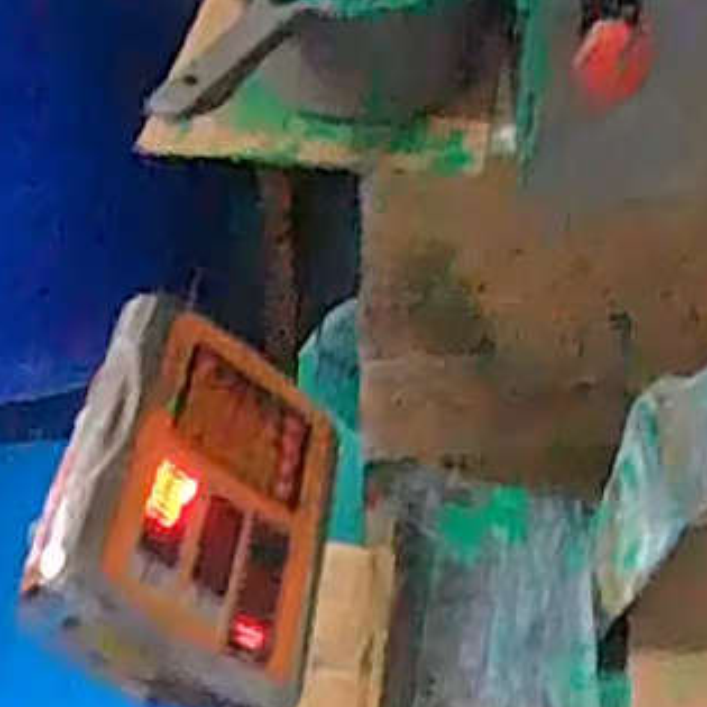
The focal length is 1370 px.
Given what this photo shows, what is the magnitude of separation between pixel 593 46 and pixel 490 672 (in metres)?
0.375

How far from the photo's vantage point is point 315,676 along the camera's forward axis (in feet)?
4.381

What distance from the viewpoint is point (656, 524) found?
2.568 ft

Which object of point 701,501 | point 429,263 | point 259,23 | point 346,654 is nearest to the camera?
point 701,501

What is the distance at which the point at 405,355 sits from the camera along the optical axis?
1.167m

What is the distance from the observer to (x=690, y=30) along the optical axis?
787mm

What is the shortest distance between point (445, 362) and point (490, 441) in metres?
0.116

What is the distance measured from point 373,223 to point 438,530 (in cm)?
24.8

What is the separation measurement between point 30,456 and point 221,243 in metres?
0.365

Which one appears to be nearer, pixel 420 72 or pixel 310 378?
pixel 420 72

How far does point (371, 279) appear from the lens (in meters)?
1.104

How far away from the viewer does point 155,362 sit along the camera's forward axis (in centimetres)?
78.4

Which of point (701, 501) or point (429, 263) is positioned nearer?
point (701, 501)

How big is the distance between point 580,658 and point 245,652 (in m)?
0.242

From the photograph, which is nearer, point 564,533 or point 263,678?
point 263,678

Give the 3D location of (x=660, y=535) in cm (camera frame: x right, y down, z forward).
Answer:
(17.3, 10.3, 78.0)

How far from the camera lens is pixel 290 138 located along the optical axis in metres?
0.888

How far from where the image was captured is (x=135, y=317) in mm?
794

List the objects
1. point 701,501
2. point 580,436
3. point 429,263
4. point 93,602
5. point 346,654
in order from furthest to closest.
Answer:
1. point 346,654
2. point 580,436
3. point 429,263
4. point 701,501
5. point 93,602

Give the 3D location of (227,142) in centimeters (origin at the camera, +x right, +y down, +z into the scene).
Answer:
(-8.2, -13.7, 89.3)

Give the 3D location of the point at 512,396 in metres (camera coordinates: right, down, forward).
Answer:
(0.137, 0.037, 1.196)

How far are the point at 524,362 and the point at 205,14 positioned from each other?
1.433 feet

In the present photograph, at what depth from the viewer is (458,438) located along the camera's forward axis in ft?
4.051
